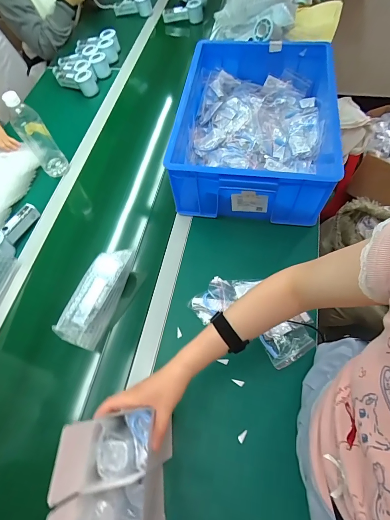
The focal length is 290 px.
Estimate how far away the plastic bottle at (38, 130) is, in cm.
74.9
